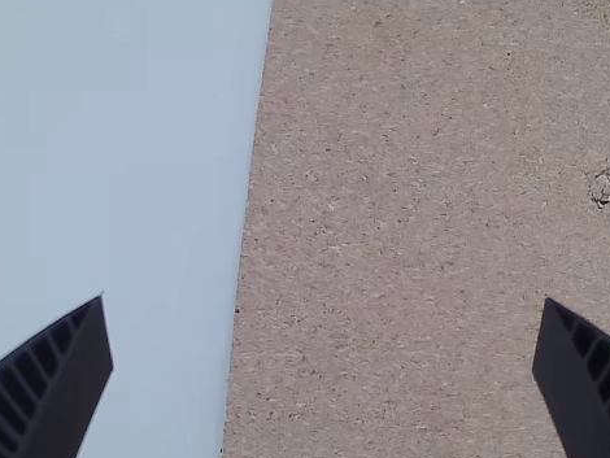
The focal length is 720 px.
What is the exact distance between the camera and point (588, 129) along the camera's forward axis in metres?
0.233

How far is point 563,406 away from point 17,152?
7.70 inches

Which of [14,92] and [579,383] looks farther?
[14,92]

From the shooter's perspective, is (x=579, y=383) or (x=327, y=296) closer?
(x=579, y=383)

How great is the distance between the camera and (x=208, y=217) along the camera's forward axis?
0.231 metres

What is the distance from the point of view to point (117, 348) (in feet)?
0.744

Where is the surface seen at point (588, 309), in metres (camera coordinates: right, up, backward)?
(0.097, -0.027, -0.229)

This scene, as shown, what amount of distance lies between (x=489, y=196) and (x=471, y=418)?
0.242 ft

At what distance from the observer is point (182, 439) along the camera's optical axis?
225 mm

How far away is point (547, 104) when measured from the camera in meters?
0.234

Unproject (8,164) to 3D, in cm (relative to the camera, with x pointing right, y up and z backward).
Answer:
(-10.4, 2.3, -23.1)

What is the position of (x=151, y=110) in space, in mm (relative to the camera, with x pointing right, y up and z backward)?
(-52, 40, -233)

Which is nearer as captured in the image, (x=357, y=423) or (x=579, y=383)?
(x=579, y=383)

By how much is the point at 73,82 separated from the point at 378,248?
0.119m

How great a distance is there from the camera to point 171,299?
0.228m

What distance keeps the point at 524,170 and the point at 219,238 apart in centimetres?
10.4

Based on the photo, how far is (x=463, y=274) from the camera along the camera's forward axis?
0.749ft

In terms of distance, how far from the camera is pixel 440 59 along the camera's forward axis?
0.234m

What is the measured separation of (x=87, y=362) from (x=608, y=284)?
0.180 m

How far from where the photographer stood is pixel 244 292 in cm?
22.7

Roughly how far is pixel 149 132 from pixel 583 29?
0.159m
